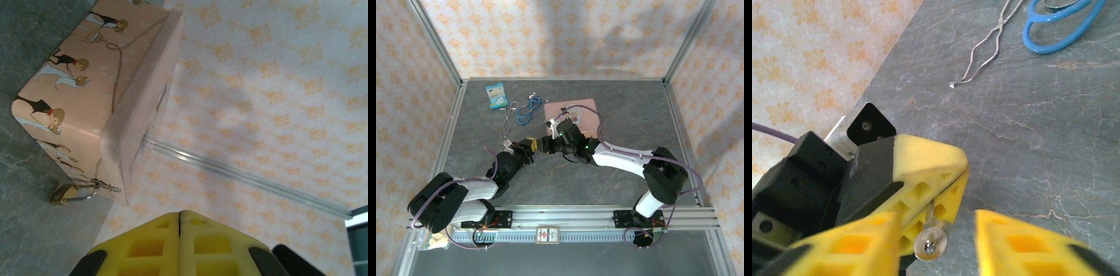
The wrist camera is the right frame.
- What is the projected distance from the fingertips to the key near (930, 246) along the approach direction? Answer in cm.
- 1.1cm.
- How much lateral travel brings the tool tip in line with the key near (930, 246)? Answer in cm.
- 0.4cm to the left.
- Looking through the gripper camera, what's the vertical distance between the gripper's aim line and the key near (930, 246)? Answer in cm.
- 3.0cm down.
